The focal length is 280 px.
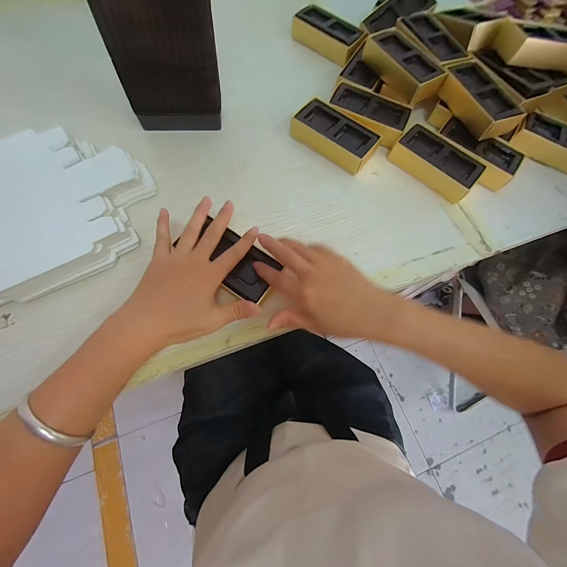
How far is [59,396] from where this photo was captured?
7.83 inches

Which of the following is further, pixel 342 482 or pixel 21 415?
pixel 342 482

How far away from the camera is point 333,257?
0.870 ft

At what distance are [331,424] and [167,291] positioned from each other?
0.275 m

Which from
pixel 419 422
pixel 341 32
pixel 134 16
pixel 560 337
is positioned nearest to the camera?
pixel 134 16

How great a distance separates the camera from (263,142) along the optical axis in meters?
0.383

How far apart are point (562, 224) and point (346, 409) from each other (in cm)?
39.2

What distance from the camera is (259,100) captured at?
41.6cm

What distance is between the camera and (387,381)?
991 mm

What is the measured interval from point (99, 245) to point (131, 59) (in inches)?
8.16

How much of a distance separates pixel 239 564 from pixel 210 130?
476 millimetres

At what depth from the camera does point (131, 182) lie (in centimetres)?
33.1

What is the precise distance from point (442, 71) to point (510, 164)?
6.35 inches

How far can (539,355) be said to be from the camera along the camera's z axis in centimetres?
24.9

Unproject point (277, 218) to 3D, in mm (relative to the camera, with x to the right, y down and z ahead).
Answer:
(-8, -83, 351)

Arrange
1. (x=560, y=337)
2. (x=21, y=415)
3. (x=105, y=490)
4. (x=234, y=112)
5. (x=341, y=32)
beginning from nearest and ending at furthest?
(x=21, y=415) < (x=234, y=112) < (x=341, y=32) < (x=560, y=337) < (x=105, y=490)

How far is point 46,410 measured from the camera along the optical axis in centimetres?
19.4

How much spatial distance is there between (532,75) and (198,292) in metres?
0.526

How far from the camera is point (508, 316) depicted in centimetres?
60.7

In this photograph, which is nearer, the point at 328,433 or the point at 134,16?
the point at 134,16

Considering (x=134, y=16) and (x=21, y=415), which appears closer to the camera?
(x=21, y=415)

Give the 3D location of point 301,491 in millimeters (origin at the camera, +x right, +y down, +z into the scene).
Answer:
(18, 201, 266)

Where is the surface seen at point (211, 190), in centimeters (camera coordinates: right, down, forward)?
(-9.3, -12.0, 35.5)
